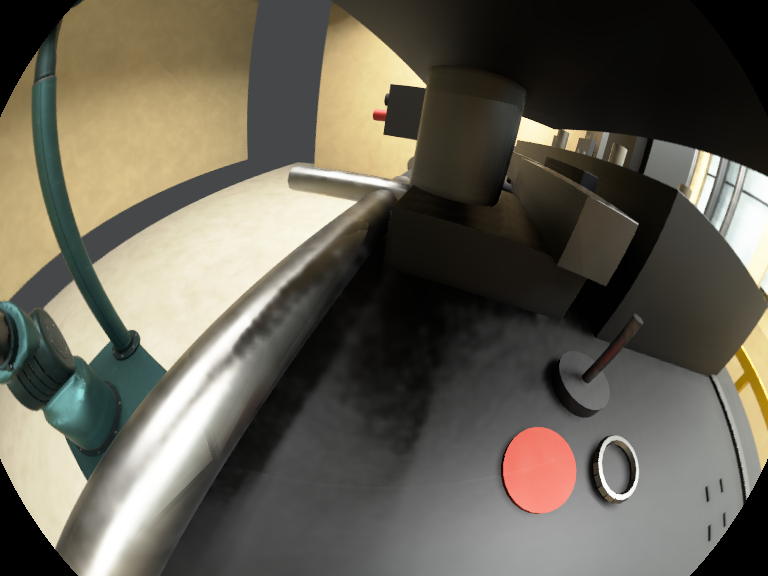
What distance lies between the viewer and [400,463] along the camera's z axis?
0.225 metres

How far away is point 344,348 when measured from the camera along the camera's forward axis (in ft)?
1.116

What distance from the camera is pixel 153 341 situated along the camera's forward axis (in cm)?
117.4

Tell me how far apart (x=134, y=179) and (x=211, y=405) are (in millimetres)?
5638

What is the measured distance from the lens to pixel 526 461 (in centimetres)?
22.0

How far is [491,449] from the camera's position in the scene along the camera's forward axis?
0.240 metres

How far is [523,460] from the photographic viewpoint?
0.221m

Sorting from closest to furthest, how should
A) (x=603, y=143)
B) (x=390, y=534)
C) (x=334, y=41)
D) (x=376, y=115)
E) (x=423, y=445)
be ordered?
(x=390, y=534)
(x=423, y=445)
(x=376, y=115)
(x=603, y=143)
(x=334, y=41)

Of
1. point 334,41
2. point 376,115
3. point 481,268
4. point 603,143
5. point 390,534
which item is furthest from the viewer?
point 334,41

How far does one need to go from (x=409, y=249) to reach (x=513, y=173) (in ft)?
3.611

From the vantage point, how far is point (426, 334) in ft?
1.248

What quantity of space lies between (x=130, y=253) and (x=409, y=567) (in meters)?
3.458

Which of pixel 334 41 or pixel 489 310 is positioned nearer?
pixel 489 310

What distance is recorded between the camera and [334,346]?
34.0 cm

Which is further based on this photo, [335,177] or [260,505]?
[335,177]

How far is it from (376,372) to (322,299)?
0.117 metres

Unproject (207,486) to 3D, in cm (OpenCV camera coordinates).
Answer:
(-15.6, 17.6, 13.5)

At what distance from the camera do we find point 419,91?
1.085 meters

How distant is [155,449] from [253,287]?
8.14 inches

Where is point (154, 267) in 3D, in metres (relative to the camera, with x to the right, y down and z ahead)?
(-2.224, -0.199, 1.738)

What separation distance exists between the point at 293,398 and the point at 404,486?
0.161m

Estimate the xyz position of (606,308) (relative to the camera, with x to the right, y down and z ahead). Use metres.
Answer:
(0.480, 0.044, 0.397)
